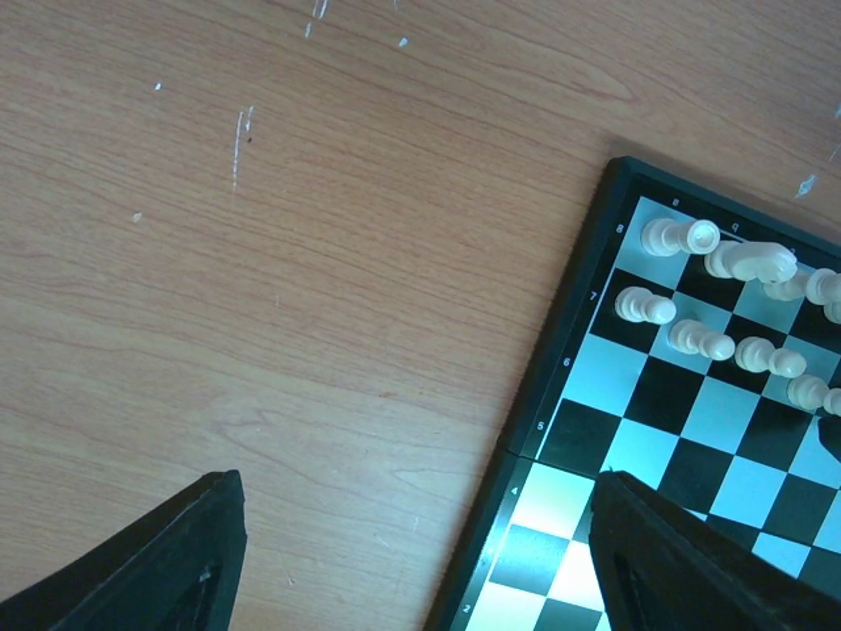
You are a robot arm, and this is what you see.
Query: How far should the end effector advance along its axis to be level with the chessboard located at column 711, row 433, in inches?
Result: Roughly 5.0 in ahead of the tips.
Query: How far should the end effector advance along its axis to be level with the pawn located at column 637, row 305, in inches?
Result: Roughly 5.0 in ahead of the tips.
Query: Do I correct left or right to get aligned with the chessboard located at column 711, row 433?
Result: It's right for the chessboard located at column 711, row 433.
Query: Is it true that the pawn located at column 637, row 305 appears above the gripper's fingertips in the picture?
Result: Yes.
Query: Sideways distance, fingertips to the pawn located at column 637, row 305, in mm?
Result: 92 mm right, approximately.
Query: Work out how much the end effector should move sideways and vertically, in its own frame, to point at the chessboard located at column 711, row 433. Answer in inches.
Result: You'd move 5.5 in right and 3.2 in down.
